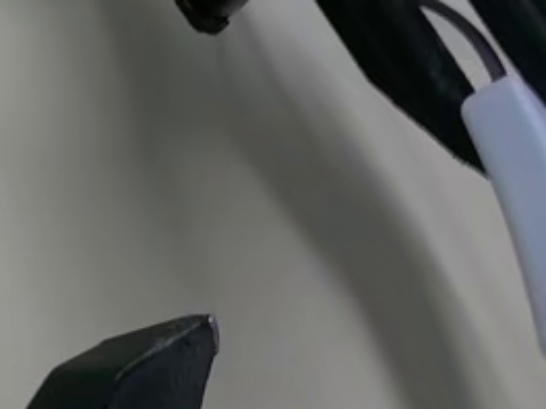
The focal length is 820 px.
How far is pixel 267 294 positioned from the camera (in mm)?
217

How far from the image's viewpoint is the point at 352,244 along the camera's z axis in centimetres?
24.1

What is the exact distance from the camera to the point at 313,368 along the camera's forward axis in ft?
0.684

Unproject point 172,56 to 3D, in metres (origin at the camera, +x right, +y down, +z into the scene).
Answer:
(-0.029, -0.044, 0.256)

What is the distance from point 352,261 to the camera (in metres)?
0.237

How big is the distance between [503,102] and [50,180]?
0.370 feet

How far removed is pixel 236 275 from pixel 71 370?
0.447 ft

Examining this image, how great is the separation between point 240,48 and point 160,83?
3.6 centimetres

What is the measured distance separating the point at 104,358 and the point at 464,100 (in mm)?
116

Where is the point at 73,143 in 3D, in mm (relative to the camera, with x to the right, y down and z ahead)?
(-49, -15, 220)

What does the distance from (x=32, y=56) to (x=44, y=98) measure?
0.046ft

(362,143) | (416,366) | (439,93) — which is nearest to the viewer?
(439,93)

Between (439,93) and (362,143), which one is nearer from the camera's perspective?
(439,93)

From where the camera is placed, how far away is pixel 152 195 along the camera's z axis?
221 mm

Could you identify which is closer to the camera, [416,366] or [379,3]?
[379,3]

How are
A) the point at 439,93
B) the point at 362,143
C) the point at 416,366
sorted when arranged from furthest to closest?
1. the point at 362,143
2. the point at 416,366
3. the point at 439,93

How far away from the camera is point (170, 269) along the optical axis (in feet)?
0.686

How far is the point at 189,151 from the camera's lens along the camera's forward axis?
23.6 cm

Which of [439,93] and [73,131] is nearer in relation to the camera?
[439,93]

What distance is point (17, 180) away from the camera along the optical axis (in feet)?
0.678

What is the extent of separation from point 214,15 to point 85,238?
0.067 m

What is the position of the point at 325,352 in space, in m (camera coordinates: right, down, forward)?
(0.014, 0.039, 0.213)

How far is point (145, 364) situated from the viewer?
0.272ft
